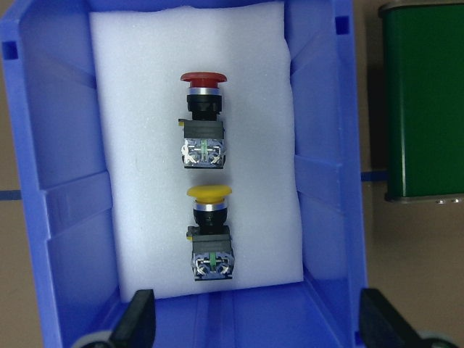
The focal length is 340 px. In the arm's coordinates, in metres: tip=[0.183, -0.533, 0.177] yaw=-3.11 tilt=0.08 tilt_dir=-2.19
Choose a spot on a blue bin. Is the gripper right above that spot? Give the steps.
Blue bin: pixel (312, 312)
Where the gripper would land: (241, 228)
Offset right in the picture ≈ 0.054 m
Offset up in the picture ≈ -0.061 m
Picture right, in the arm's axes = (cos(yaw), sin(yaw)) = (cos(-3.11), sin(-3.11)) = (-1.000, -0.032)
Picture up, in the arm's axes = (-sin(yaw), cos(yaw)) = (0.032, -1.000)
Move = offset right · picture right + offset up · picture up = 0.054 · (-1.000, -0.032) + (-0.061) · (0.032, -1.000) = (-0.056, 0.059) m
Goal = tip + move = (0.183, -0.533) + (-0.056, 0.059) = (0.127, -0.474) m
Distance to move = √((-0.056)² + 0.059²) = 0.081 m
Lined up (within 0.02 m)? 0.081 ≥ 0.02, so no
